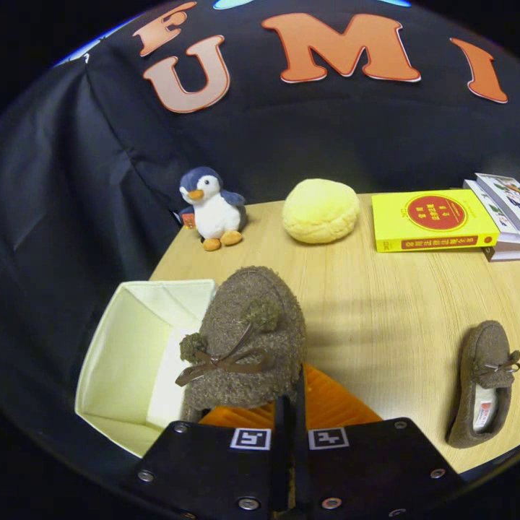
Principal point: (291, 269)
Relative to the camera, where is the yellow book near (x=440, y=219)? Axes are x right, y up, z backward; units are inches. (12.2, 4.8, -16.3)
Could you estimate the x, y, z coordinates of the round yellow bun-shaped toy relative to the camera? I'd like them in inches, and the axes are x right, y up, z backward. (2.4, 5.9, -17.6)
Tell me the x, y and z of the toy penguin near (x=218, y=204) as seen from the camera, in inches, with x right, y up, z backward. (-7.0, 7.2, -21.3)
